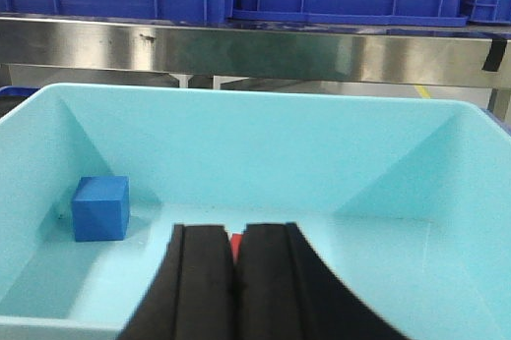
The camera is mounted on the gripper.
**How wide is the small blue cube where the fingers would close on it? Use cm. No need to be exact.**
4cm

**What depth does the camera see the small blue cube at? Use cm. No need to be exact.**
34cm

